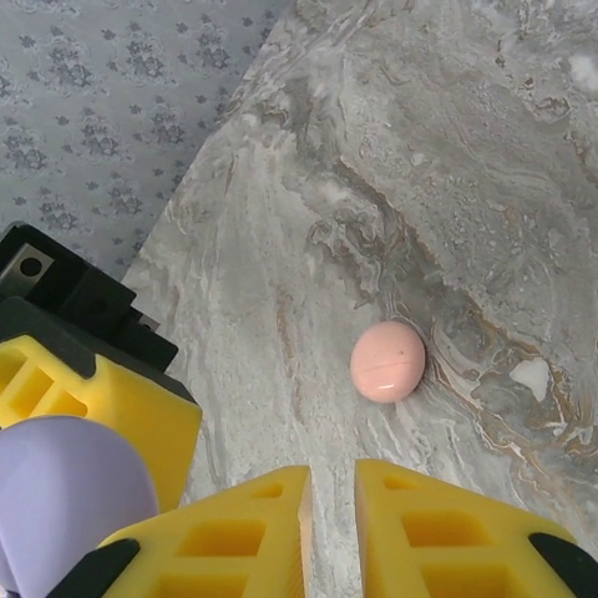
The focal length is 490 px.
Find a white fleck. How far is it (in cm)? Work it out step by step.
Location: (531, 373)
Endpoints: (520, 363), (547, 386)
Size in pixels = √((547 − 520)² + (386 − 363)²) = 35 px
Actual size ≈ 1.7 cm
Distance = focal length × actual size ÷ size in pixels = 490 × 1.7 ÷ 35 = 23.8 cm
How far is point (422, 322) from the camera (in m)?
0.301
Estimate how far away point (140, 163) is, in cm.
65.6
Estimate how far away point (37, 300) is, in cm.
15.5
